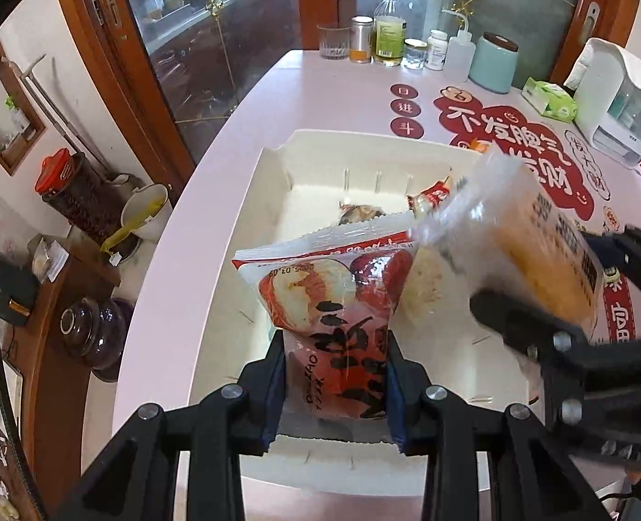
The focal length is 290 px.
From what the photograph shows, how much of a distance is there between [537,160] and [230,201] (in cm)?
52.1

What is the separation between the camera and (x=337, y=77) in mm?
507

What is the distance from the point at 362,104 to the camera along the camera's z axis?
0.45 metres

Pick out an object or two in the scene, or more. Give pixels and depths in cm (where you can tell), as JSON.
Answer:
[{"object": "mint canister", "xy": [493, 62], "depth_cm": 42.9}, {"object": "red date snack packet", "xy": [331, 305], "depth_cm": 10.5}, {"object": "glass", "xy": [334, 43]}, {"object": "white tray", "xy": [220, 305], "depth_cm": 20.9}, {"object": "low cabinet", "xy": [53, 305]}]

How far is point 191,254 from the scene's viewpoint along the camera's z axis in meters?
0.32

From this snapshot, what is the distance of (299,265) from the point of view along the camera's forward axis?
117 mm

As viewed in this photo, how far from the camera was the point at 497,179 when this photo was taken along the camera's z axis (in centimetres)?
10.1

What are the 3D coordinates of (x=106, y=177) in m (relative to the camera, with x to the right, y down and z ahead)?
(-1.056, -0.413, 1.066)

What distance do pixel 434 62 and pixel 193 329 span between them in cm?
71.1

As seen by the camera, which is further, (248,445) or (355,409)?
(355,409)

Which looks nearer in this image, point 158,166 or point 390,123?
point 390,123

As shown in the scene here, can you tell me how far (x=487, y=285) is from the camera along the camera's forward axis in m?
0.10

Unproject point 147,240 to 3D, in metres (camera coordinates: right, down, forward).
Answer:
(-0.826, -0.098, 1.183)

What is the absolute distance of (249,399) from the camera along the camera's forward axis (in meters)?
0.08

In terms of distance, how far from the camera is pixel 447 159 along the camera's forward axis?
0.913 feet

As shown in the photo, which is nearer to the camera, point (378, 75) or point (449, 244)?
point (449, 244)

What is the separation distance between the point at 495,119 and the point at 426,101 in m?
0.15

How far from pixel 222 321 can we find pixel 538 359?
0.685 ft
